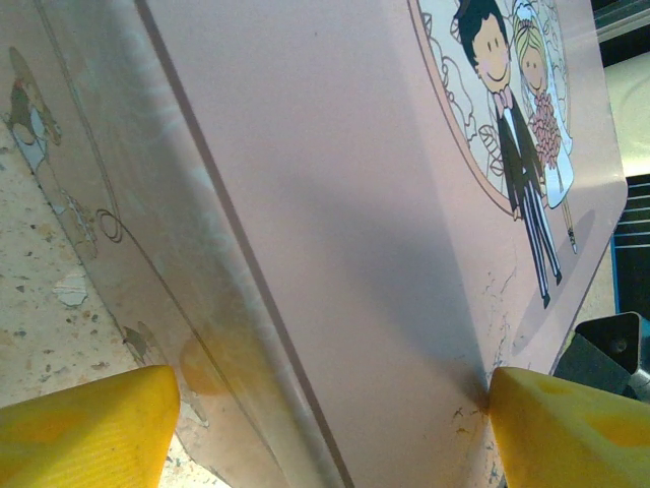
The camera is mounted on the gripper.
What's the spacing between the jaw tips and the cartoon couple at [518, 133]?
About 90mm.
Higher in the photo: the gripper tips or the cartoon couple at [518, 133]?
The cartoon couple at [518, 133].
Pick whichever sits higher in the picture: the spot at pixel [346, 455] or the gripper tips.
The gripper tips.
